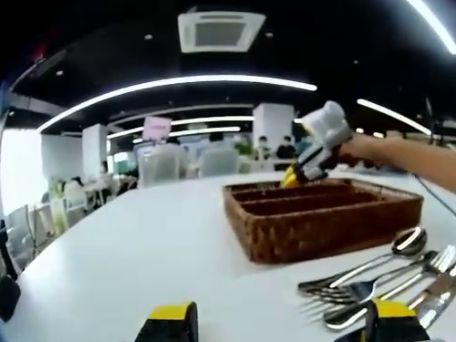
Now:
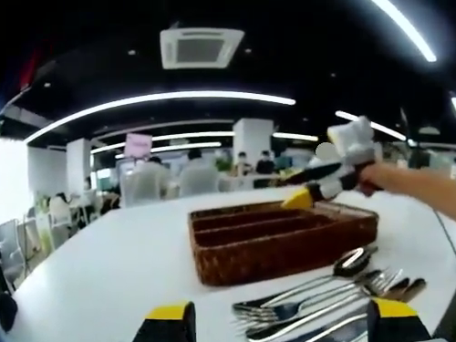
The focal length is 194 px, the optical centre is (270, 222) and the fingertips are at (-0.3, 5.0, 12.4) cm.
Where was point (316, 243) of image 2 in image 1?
[374, 219]
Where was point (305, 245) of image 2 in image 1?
[364, 221]
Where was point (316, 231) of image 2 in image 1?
[373, 206]
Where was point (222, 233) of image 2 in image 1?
[270, 204]
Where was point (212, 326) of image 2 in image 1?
[278, 309]
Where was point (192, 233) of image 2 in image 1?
[236, 205]
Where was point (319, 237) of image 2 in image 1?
[378, 213]
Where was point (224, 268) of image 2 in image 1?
[281, 242]
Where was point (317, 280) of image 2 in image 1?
[379, 259]
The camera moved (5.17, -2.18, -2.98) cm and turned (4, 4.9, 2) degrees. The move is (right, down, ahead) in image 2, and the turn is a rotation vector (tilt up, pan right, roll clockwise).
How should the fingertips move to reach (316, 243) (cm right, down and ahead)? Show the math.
Same point in image 1: (374, 219)
Lens distortion: too large to triangulate
Estimated depth ~ 27.9 cm
Right of the camera = (x - centre x) * depth / focal length = (316 - 270) * 27.9 / 194 = 6.6 cm
Down from the camera = (y - centre y) * depth / focal length = (243 - 222) * 27.9 / 194 = 3.0 cm
From the fingertips = (right, down, depth) - fingertips = (6.6, 3.0, 27.9) - (-0.3, 5.0, 12.4) = (6.9, -2.0, 15.5) cm
Between the fingers? no
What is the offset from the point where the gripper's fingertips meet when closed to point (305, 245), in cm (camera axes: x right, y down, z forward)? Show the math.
Same point in image 1: (364, 221)
Lens distortion: too large to triangulate
Estimated depth ~ 27.1 cm
Right of the camera ~ 5.0 cm
Down from the camera ~ 3.4 cm
From the fingertips = (right, down, depth) - fingertips = (5.0, 3.4, 27.1) - (-0.3, 5.0, 12.4) = (5.3, -1.6, 14.7) cm
Between the fingers? no
